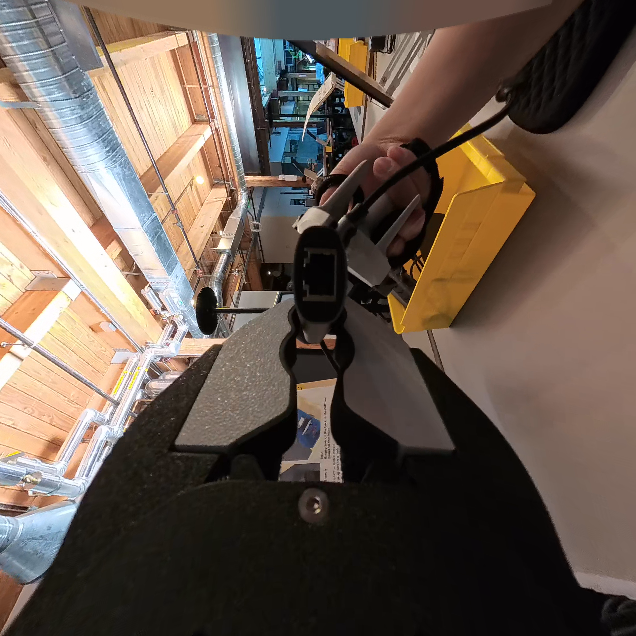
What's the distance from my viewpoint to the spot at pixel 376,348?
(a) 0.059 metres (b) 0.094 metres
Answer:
b
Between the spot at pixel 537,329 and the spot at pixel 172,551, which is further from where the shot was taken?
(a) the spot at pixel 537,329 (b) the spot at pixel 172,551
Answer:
a
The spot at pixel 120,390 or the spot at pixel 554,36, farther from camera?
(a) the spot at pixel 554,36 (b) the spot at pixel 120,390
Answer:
b
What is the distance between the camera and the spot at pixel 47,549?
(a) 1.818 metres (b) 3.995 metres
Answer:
a
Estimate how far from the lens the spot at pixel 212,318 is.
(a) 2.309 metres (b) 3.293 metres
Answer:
a
